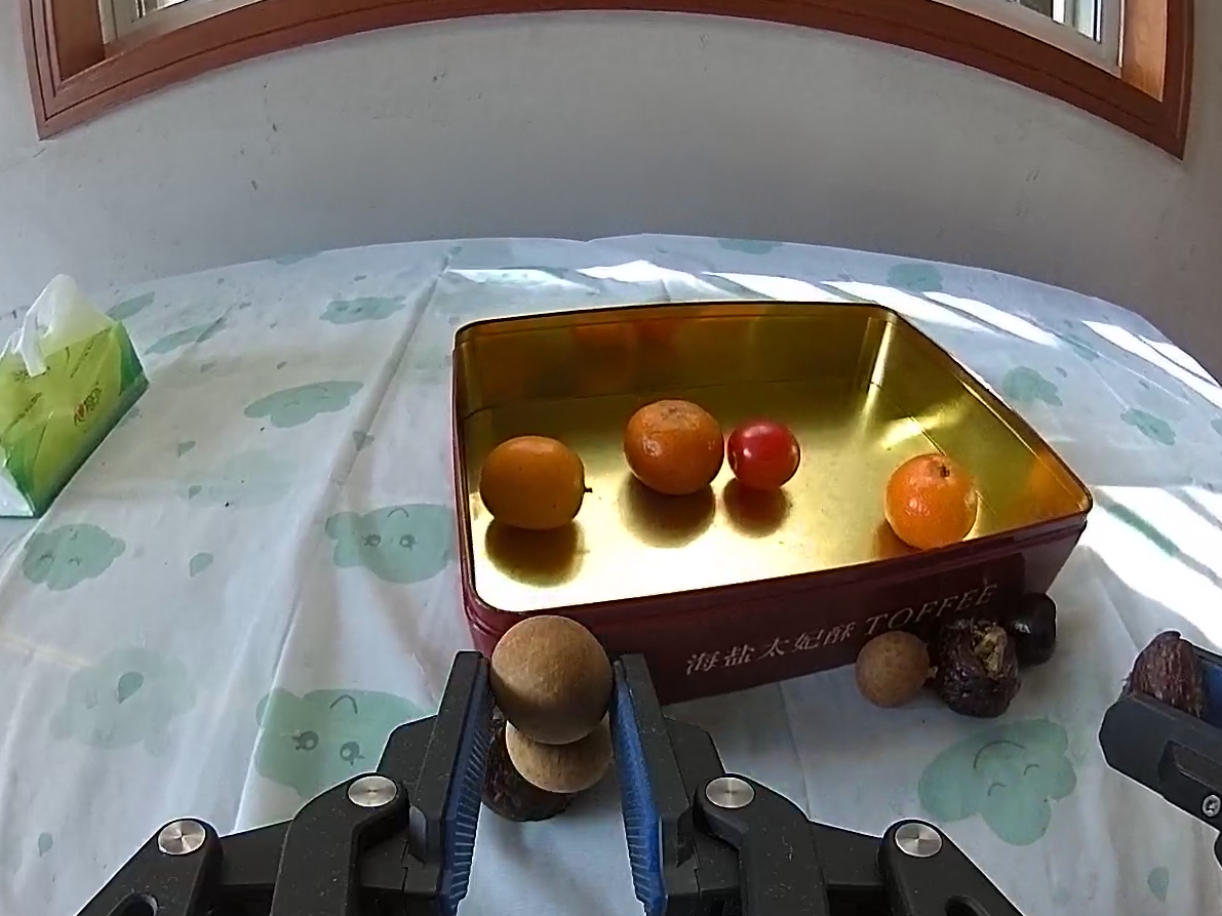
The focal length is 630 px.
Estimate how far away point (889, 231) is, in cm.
59.3
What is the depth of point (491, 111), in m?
0.555
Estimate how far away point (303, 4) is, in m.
0.463
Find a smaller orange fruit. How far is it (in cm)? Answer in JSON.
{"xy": [929, 490], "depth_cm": 21.4}
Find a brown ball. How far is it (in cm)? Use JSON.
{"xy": [552, 671], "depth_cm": 11.0}
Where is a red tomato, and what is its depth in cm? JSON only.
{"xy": [762, 453], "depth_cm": 24.6}
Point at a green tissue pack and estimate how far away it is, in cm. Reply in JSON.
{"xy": [22, 430], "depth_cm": 25.4}
